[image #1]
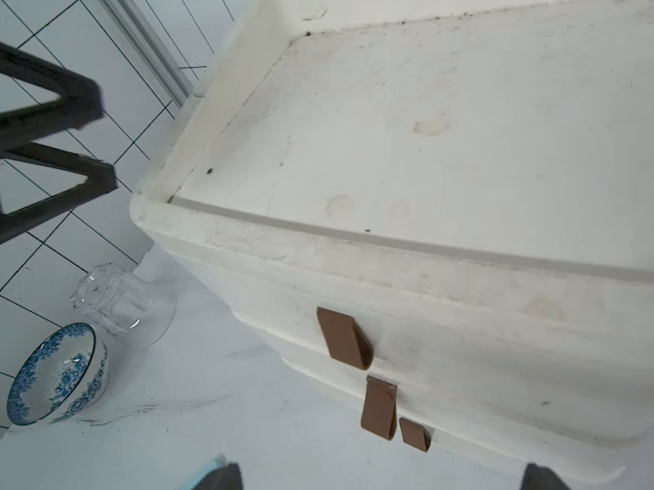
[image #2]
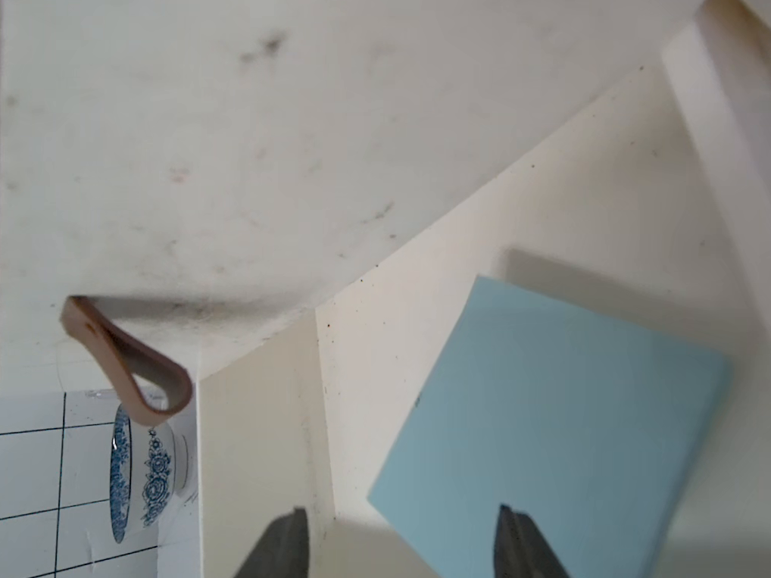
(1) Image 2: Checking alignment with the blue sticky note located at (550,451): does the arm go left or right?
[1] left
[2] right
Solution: 2
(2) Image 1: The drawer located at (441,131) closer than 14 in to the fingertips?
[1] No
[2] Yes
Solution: 2
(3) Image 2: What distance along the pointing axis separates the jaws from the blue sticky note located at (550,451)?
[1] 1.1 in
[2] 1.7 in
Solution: 2
